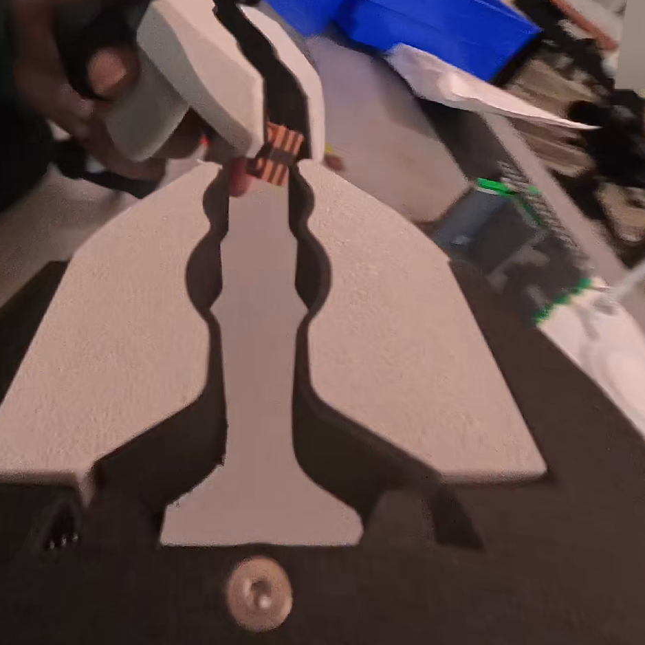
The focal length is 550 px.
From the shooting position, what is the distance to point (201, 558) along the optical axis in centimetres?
5.7

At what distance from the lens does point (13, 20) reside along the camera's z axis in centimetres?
19.7

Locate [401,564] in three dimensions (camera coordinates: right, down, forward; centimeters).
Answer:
(0.7, 2.1, 5.9)

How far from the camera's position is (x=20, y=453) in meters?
0.07

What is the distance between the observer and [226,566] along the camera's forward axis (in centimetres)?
5.7

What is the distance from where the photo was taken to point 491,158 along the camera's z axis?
0.67 m

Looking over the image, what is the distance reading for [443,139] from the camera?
627 millimetres

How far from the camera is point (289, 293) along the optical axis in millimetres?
349

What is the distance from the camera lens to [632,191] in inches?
85.89

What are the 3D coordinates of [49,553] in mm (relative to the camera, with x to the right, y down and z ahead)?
(-29, 23, 61)

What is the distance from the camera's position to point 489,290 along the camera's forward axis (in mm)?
94
